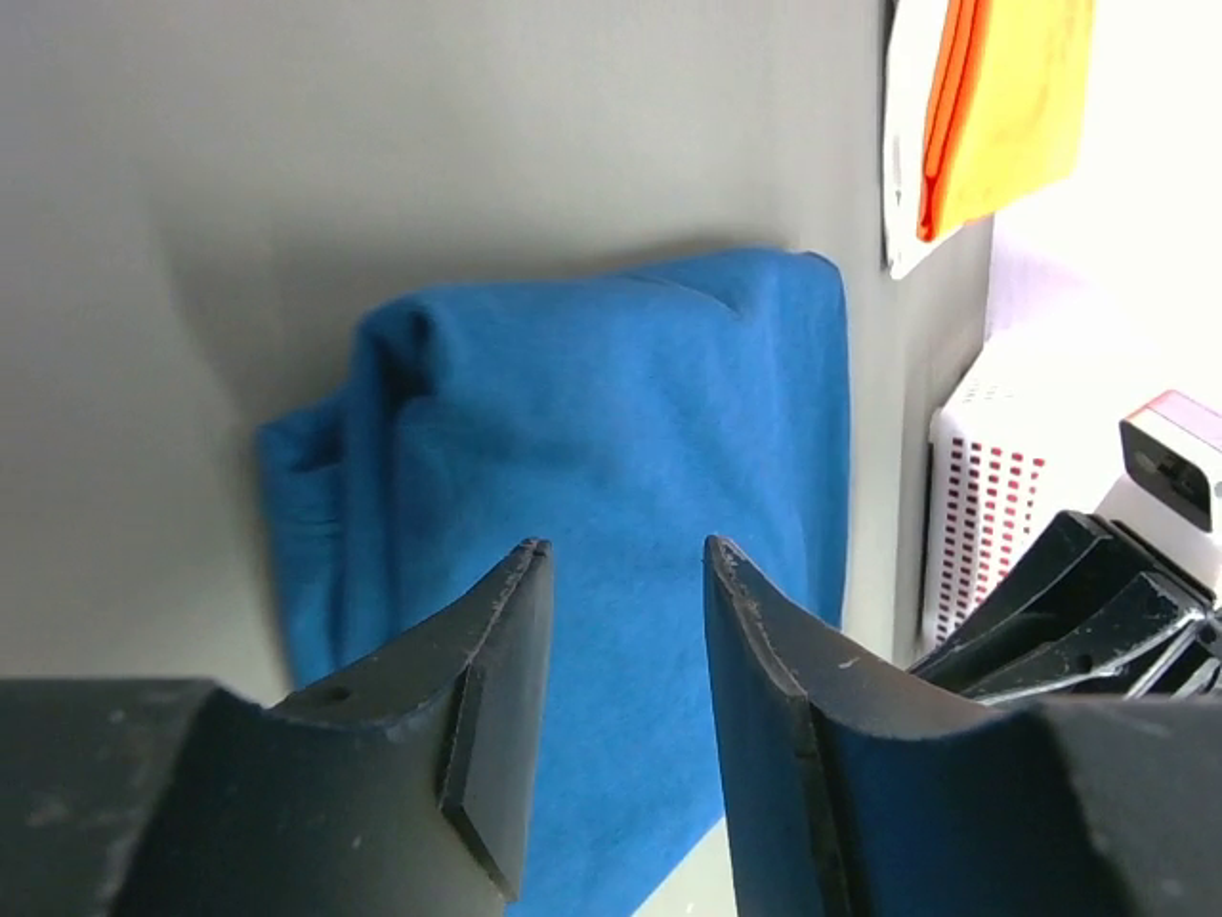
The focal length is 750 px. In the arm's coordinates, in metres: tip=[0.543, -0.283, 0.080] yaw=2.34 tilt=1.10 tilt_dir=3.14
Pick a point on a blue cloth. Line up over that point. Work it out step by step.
Blue cloth: at (652, 409)
Spot straight below the gripper: (514, 530)
Gap right in the image ≈ 0.049 m
Gap up in the image ≈ 0.023 m
Image right, in the arm's axes = (cos(yaw), sin(yaw)) = (cos(2.34), sin(2.34)) = (-0.696, 0.718)
Image up, in the arm's axes = (-sin(yaw), cos(yaw)) = (-0.718, -0.696)
Move = gap right × image right + gap up × image up = 0.049 × (-0.696, 0.718) + 0.023 × (-0.718, -0.696) = (-0.051, 0.019) m
Goal = tip + move = (0.543, -0.283) + (-0.051, 0.019) = (0.492, -0.264) m
Distance to move = √((-0.051)² + 0.019²) = 0.054 m
Already lined up (within 0.02 m)? 0.054 ≥ 0.02, so no
